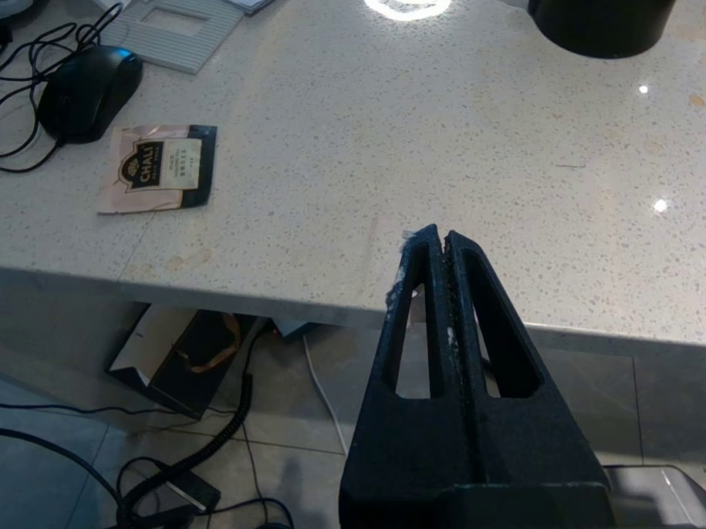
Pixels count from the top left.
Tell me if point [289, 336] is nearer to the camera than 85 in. yes
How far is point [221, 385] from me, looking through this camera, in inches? 46.4 in, roughly.
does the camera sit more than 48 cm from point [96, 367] yes
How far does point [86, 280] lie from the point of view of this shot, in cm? It's roughly 41.8 cm from the lens.
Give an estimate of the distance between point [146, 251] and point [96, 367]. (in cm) That's roughly 62.8 cm.
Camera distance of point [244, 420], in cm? Close to 111.9 cm.
